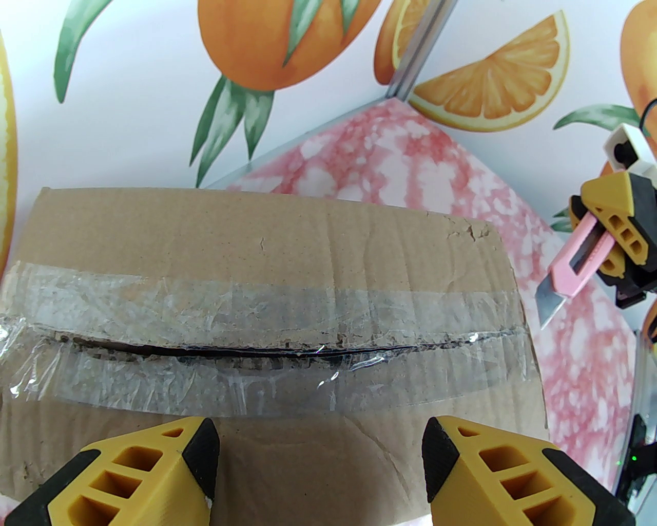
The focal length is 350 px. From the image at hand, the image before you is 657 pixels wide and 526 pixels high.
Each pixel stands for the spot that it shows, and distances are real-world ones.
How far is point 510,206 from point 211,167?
44.9cm

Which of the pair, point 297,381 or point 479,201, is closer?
point 297,381

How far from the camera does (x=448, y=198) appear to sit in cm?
44.4

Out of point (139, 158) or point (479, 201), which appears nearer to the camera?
point (139, 158)

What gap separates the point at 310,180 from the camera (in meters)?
0.389

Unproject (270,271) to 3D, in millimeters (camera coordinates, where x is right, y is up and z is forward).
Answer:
(-17, -3, 124)

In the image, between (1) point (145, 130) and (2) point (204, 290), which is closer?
(2) point (204, 290)

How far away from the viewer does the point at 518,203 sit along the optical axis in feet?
1.653

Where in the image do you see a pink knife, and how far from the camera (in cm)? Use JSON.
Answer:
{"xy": [569, 266], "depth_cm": 14.9}

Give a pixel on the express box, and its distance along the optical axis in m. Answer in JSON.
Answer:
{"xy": [256, 246], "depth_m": 0.128}

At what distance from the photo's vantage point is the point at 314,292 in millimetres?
124

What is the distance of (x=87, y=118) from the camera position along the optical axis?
0.585ft

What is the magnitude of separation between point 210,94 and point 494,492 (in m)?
0.318

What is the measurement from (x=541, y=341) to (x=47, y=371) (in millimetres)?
474

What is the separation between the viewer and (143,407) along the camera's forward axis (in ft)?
0.292

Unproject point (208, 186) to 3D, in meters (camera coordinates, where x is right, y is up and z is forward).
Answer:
(-0.124, 0.087, 0.367)

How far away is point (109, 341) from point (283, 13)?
0.294 meters

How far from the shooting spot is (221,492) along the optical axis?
0.084m

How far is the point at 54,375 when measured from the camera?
0.270 ft
